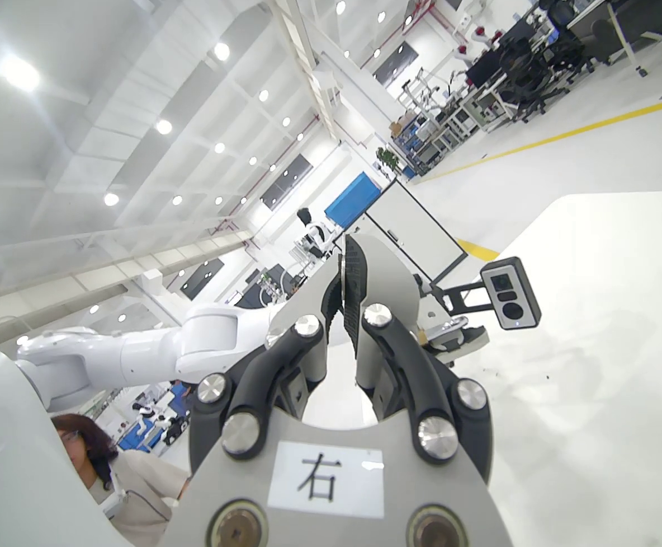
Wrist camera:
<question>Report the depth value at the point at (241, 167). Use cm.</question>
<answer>Estimated at 558.4 centimeters.</answer>
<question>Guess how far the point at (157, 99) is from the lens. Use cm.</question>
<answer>The camera is 297.0 centimeters from the point at (157, 99).</answer>
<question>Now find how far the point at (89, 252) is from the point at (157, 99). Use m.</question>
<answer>About 2.846 meters.</answer>
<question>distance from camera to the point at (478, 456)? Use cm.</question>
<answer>I'd estimate 6.3 centimeters.</answer>
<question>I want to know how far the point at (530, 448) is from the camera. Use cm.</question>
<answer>Depth: 27.0 centimeters.</answer>
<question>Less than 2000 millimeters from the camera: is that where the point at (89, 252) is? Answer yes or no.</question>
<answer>No</answer>
